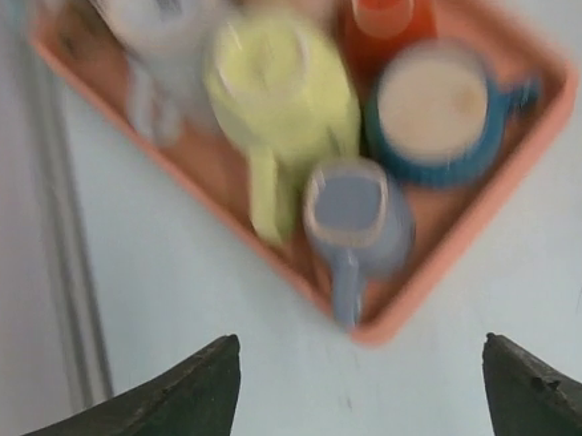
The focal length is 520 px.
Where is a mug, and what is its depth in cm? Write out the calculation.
Location: (437, 109)
Opposite edges: (416, 182), (474, 52)
Size in pixels = √((474 - 416)² + (182 - 52)²) = 142 px
Actual size ≈ 8.0 cm
Depth = focal length × actual size / size in pixels = 520 × 8.0 / 142 = 29.3 cm
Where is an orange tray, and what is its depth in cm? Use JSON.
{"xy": [201, 162], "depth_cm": 38.0}
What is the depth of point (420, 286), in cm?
33.0
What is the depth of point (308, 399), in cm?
36.7
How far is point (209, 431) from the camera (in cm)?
12.0
